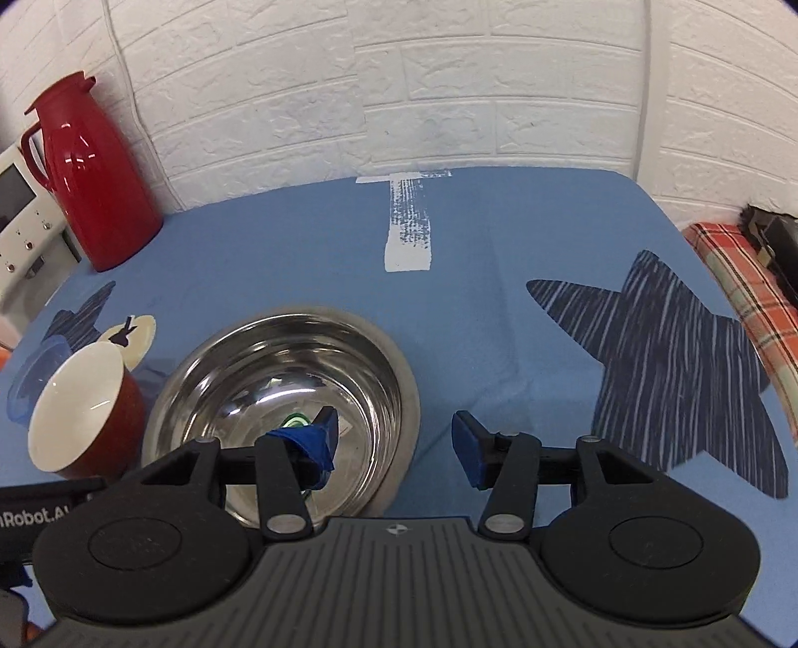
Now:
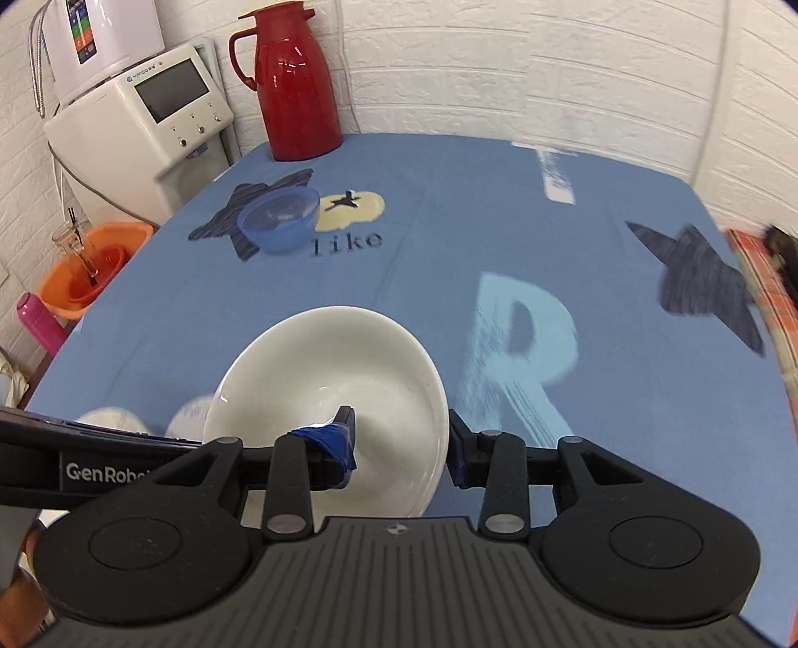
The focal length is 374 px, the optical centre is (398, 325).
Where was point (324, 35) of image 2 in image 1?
[118, 102]
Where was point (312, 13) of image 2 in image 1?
[92, 81]
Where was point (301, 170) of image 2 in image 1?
[105, 285]
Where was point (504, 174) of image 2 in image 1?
[328, 238]
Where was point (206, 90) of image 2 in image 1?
[32, 196]
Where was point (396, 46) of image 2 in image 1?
[189, 91]
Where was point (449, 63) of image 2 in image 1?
[253, 92]
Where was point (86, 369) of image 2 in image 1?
out of view
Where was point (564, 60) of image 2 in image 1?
[406, 39]
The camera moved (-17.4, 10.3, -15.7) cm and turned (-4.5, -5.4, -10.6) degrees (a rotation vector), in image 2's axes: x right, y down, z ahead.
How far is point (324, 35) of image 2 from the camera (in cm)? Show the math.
In image 1: (118, 102)
Lens distortion: too large to triangulate
Depth by eye: about 51.7 cm
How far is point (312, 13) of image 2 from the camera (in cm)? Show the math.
In image 1: (92, 81)
Lens distortion: too large to triangulate
Depth by eye: about 44.8 cm
